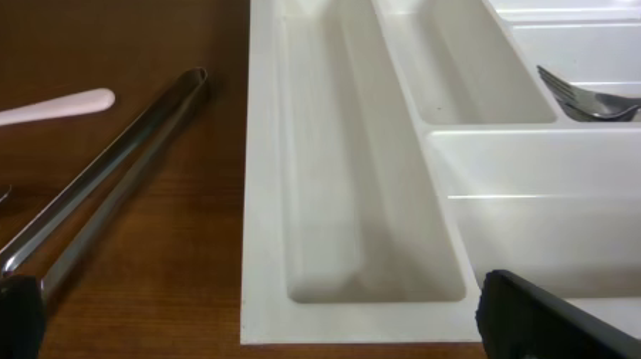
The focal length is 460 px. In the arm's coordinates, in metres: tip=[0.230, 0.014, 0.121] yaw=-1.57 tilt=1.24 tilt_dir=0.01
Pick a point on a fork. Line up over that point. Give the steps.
Fork: at (606, 105)
Where the gripper would land: below the picture
Offset right in the picture ≈ 0.241 m
Offset up in the picture ≈ 0.202 m
Picture right, in the arm's axes = (cos(yaw), sin(yaw)) = (cos(-1.57), sin(-1.57)) = (0.001, -1.000)
Picture up, in the arm's axes = (-sin(yaw), cos(yaw)) = (1.000, 0.001)
Move = offset right · picture right + offset up · picture up = 0.241 · (0.001, -1.000) + 0.202 · (1.000, 0.001) = (0.202, -0.241) m
Goal = tip + move = (0.230, 0.014) + (0.202, -0.241) = (0.432, -0.227) m
Distance to move = √(0.202² + (-0.241)²) = 0.314 m
Lined up to begin with (within 0.02 m)? 0.314 ≥ 0.02, so no
